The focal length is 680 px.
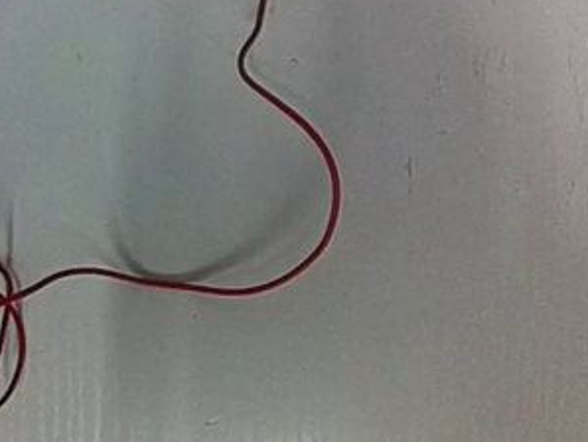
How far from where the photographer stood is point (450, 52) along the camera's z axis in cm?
19.9

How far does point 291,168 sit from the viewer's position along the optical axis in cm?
20.1

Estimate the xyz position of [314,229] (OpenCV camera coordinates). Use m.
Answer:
(0.006, 0.003, 0.200)

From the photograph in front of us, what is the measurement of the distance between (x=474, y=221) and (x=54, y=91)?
13.8 centimetres

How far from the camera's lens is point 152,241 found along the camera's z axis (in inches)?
8.01

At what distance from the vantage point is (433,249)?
197 mm

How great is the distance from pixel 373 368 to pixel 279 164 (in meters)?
0.066

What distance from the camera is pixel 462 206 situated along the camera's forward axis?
19.7cm

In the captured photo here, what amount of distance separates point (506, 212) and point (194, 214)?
9.3 cm

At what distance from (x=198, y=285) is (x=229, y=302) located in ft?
0.036

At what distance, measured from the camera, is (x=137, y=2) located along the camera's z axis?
208 mm

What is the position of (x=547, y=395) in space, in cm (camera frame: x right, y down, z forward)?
(7.8, 5.2, 19.2)

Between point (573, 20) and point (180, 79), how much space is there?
12.6cm

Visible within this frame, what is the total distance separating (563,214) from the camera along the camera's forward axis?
0.639 feet

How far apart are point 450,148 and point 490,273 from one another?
38 millimetres

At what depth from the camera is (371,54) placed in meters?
0.201

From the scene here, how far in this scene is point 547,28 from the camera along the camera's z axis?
0.197 meters

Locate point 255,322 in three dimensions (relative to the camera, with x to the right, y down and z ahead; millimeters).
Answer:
(-11, 30, 200)
